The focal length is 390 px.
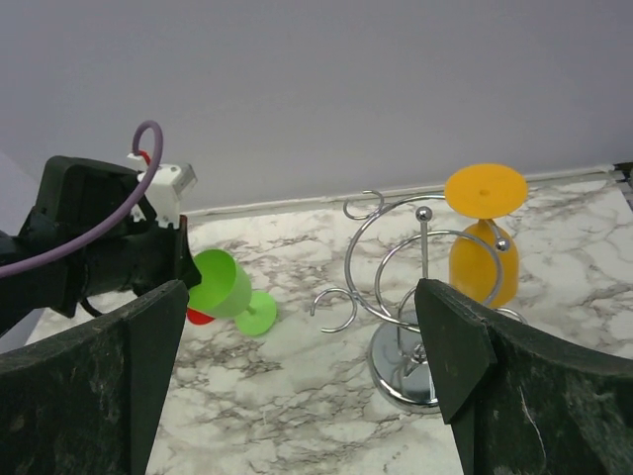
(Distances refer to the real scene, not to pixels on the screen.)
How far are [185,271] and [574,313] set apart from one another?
530 millimetres

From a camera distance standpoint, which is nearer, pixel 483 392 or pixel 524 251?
pixel 483 392

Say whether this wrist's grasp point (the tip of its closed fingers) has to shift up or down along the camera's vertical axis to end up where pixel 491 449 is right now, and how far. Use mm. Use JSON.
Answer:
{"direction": "down", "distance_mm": 31}

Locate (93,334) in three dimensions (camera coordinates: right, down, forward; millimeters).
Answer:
(-53, 22, 91)

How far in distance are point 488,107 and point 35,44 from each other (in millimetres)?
727

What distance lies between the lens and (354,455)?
497 mm

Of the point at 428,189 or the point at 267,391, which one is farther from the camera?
the point at 428,189

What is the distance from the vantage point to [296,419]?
544 millimetres

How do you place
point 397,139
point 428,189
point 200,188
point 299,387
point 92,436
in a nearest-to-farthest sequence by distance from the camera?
1. point 92,436
2. point 299,387
3. point 397,139
4. point 428,189
5. point 200,188

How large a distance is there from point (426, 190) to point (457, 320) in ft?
2.231

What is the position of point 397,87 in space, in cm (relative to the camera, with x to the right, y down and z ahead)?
(12.4, -24.0, 61.3)

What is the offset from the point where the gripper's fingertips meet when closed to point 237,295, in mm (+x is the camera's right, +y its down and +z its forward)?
(-98, 55, 357)

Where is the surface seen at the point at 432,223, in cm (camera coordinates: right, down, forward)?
(20.5, -2.9, 69.8)

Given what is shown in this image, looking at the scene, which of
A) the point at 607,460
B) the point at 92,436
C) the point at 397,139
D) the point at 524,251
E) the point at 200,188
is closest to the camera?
the point at 607,460

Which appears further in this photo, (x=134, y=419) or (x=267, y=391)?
(x=267, y=391)

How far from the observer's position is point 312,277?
688mm

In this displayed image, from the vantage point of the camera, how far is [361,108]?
2.125 ft

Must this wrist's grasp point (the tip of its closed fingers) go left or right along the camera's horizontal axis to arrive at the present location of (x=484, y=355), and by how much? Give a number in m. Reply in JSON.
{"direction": "right", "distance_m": 0.046}

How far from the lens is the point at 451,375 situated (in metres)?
0.114

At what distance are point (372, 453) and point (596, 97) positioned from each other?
24.43 inches

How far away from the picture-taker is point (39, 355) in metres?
0.078

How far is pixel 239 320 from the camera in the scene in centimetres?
63.7

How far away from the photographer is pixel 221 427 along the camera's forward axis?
0.561 m

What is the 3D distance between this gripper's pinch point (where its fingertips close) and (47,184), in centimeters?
28.3

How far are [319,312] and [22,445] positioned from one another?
22.97 inches

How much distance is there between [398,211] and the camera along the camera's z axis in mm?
735
